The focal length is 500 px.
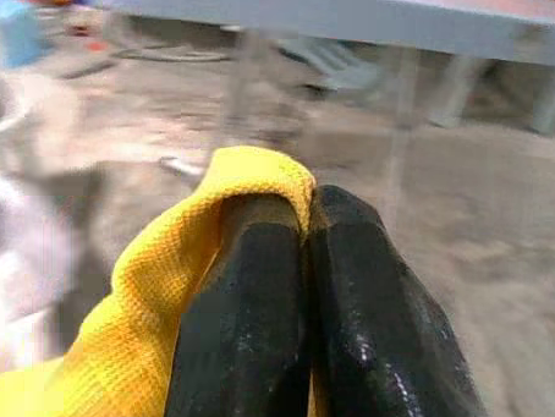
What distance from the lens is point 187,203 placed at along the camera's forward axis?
8.3 cm

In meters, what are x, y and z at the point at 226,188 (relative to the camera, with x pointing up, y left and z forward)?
(0.003, 0.008, 0.082)

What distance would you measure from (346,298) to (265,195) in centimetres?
2.7

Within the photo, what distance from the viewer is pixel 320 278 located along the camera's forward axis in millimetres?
68

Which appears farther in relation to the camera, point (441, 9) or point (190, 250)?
point (441, 9)

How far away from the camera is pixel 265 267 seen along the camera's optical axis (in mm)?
66

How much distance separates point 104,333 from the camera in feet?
0.284

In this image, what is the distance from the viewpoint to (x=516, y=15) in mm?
452

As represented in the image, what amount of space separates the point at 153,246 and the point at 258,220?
0.81 inches

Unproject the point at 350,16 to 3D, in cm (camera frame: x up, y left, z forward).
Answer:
(16.7, -6.3, 42.3)

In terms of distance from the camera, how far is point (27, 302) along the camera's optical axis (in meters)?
0.335

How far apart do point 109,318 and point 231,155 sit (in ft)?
0.119

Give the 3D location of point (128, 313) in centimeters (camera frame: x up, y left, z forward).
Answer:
(-1.8, 2.5, 8.5)

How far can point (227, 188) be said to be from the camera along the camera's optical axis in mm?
82

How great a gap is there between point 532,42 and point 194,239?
0.486 metres

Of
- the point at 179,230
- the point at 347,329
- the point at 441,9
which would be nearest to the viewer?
the point at 347,329

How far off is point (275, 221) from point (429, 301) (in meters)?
0.024

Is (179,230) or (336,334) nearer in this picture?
(336,334)

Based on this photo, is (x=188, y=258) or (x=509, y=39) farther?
(x=509, y=39)

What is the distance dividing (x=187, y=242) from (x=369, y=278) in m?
0.033

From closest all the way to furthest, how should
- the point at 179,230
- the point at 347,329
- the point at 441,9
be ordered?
1. the point at 347,329
2. the point at 179,230
3. the point at 441,9

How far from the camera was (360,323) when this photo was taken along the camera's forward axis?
2.33 inches

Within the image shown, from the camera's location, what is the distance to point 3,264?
1.080 ft
